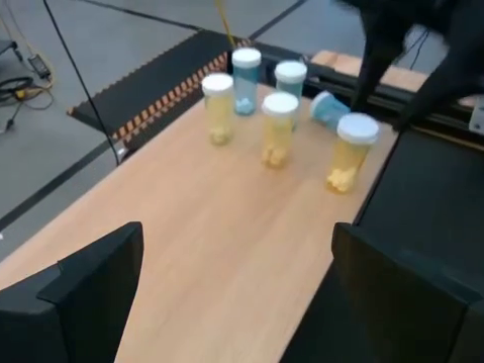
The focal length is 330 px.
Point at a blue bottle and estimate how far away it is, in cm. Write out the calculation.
Pixel: (247, 56)
Endpoints: (246, 48), (246, 114)
Apparent size = 114 − 48 = 66 px
Actual size ≈ 6.5 cm
Distance = focal length × actual size / apparent size = 330 × 6.5 / 66 = 32.5 cm
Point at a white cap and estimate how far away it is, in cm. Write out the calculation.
Pixel: (359, 126)
Endpoints: (337, 128), (378, 128)
Apparent size = 378 − 337 = 41 px
Actual size ≈ 2.7 cm
Distance = focal length × actual size / apparent size = 330 × 2.7 / 41 = 21.7 cm
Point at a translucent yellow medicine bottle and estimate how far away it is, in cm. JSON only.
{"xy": [217, 84], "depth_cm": 27.3}
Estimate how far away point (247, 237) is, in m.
0.241
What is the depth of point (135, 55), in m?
2.556
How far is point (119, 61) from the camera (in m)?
2.494
